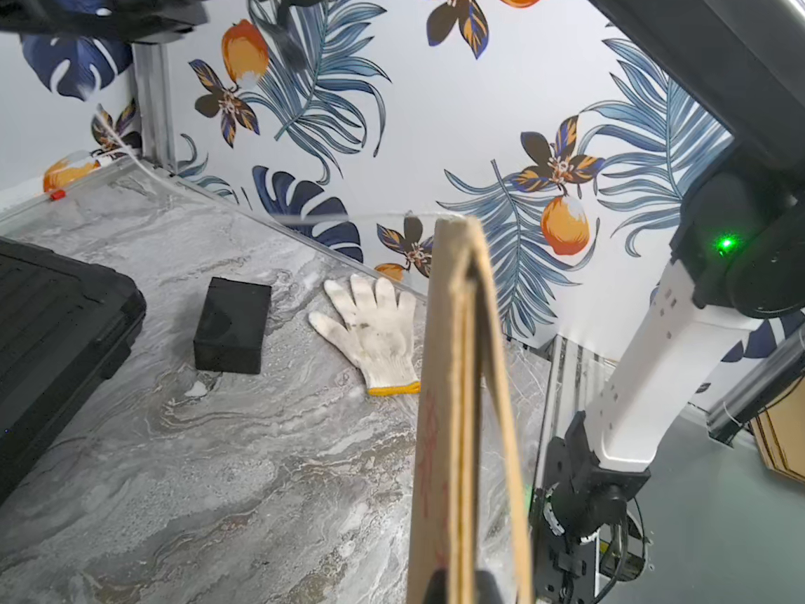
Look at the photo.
**Question:** Pushing the black case seen at [21, 321] from its right side in the image, would it travel toward the edge or the middle of the photo?
**Answer:** The edge.

**Question:** Nudge the small black block seen at [226, 344] a little rightward in the picture: are the white glove and the small black block seen at [226, 344] then closer together or further apart?
**Answer:** Closer together.

**Question:** Is the small black block seen at [226, 344]'s pixel column index in the image higher than the white glove's?
**Answer:** No.

